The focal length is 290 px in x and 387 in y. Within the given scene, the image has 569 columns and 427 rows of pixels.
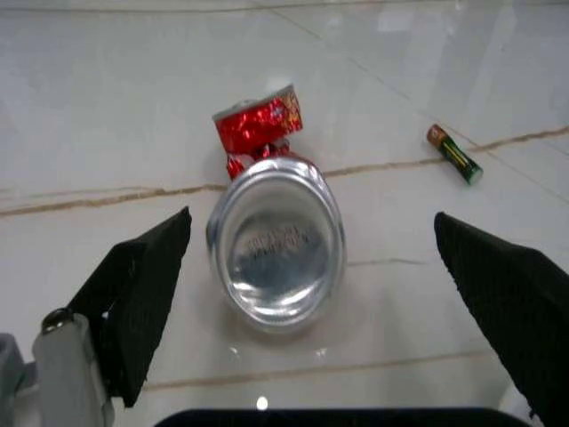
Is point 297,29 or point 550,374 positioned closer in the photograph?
point 550,374

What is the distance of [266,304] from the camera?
120 millimetres

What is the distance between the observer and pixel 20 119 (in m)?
0.24

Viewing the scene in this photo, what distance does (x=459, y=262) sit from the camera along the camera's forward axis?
0.336 feet

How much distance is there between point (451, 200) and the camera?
0.586 feet

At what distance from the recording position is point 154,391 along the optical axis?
0.12 metres

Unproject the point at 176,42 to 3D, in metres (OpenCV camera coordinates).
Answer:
(-0.118, -0.145, 0.329)

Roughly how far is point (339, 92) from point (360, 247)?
13.7 centimetres

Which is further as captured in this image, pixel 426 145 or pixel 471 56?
pixel 471 56

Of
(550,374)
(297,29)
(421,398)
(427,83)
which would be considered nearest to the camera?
(550,374)

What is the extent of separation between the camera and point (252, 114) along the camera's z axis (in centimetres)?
15.5

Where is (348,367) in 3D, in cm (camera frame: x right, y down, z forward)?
(2.9, 5.0, 12.3)

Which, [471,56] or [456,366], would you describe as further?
[471,56]

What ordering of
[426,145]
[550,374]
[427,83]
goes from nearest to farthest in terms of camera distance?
[550,374]
[426,145]
[427,83]

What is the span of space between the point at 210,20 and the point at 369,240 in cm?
31.7

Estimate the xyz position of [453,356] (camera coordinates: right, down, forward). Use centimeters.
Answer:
(7.6, 4.7, 12.5)

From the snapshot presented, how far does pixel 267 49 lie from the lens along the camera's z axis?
312 mm

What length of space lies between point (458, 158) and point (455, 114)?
6.4cm

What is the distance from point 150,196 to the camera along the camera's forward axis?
0.609 ft

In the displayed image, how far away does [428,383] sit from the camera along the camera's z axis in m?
0.12

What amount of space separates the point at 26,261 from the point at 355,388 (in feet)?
0.58

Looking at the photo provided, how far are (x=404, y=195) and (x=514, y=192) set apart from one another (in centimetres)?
7.0

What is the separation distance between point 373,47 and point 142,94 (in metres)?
0.24
